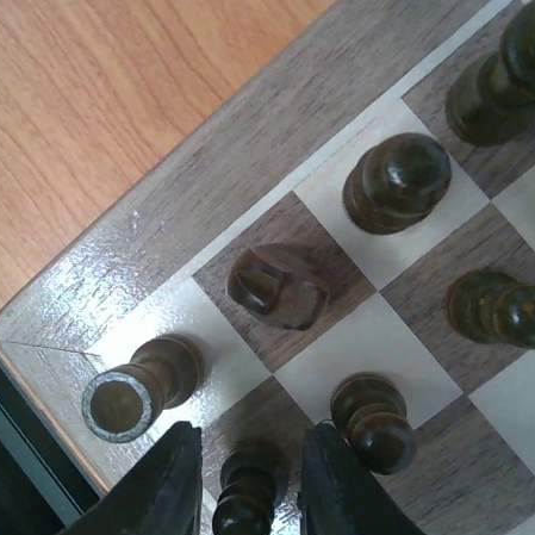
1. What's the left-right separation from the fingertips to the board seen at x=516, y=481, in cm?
5.7cm right
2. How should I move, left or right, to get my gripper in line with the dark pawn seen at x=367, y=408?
right
